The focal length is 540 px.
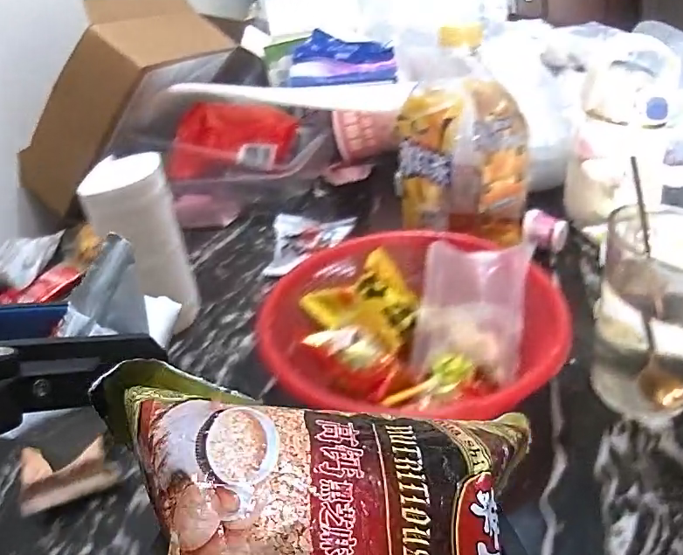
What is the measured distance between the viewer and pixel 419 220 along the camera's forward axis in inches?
16.95

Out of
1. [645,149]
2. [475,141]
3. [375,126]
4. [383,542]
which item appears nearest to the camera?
[383,542]

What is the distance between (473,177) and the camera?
0.37 metres

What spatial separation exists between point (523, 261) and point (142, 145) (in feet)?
1.42

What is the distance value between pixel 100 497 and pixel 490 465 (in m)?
0.27

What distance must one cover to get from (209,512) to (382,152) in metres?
0.61

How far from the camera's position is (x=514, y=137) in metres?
0.37

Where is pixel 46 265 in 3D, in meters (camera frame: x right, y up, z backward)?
(-0.324, 0.025, -0.533)

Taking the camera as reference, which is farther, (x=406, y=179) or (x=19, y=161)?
(x=19, y=161)

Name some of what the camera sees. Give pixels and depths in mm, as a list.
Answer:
- cereal packet (324, 545): 74 mm
- spoon (663, 387): 270 mm

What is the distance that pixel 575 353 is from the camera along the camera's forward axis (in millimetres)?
344

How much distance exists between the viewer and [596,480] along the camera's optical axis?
255 mm

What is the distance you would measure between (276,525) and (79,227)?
59.7 centimetres

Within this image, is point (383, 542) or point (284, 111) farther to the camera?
point (284, 111)

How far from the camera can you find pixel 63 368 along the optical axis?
0.11m

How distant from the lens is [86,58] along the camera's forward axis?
49.9cm

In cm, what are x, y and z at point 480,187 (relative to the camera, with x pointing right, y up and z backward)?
(9.9, 6.7, -37.5)

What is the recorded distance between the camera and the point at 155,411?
94 millimetres
